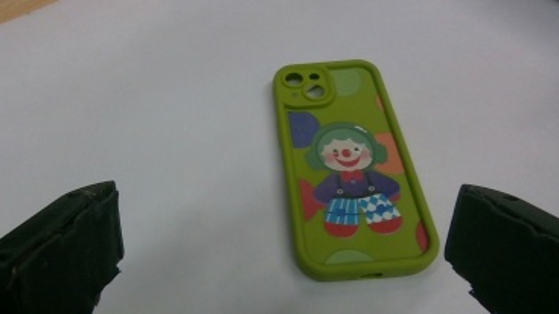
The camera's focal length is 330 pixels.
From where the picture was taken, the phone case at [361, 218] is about 18 cm away.
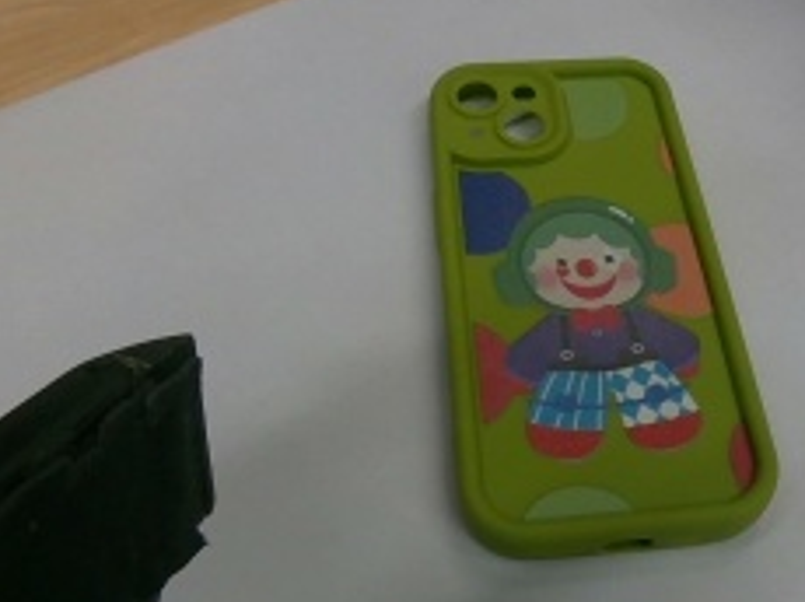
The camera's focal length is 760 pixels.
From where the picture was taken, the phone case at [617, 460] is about 18 cm away.
